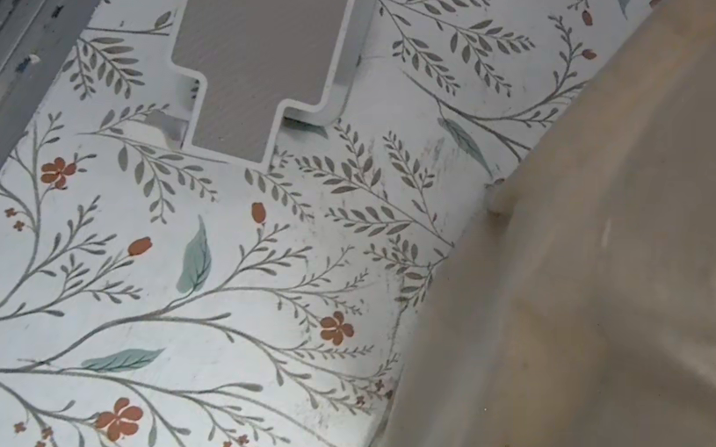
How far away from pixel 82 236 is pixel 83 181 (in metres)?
0.024

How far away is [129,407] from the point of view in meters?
0.287

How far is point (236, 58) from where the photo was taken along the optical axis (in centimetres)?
26.5

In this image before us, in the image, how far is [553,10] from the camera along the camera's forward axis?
1.096 feet

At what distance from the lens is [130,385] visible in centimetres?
28.9

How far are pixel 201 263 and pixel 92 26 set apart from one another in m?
0.124

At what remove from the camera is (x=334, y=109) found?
31.3 cm

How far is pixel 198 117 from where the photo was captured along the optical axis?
26.7cm

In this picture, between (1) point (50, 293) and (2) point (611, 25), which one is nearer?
(1) point (50, 293)

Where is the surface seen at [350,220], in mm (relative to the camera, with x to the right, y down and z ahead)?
(-1, -2, 303)

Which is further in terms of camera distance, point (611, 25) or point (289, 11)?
point (611, 25)

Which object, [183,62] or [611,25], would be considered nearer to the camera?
[183,62]

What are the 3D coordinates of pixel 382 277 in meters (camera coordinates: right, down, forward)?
(0.014, 0.024, 0.297)

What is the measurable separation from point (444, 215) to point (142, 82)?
0.512 feet

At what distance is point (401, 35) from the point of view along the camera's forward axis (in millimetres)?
328

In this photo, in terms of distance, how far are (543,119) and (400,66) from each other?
0.274ft

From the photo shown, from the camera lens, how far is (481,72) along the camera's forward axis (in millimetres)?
324

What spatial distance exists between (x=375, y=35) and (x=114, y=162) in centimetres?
13.6

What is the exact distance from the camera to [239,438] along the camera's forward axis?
0.282 metres

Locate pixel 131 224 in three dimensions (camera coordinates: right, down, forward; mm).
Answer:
(-95, -1, 305)

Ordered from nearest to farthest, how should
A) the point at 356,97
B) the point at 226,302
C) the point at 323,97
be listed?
the point at 323,97 → the point at 226,302 → the point at 356,97

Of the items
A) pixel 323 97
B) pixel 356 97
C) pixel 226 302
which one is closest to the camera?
pixel 323 97

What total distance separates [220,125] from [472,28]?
0.491 feet
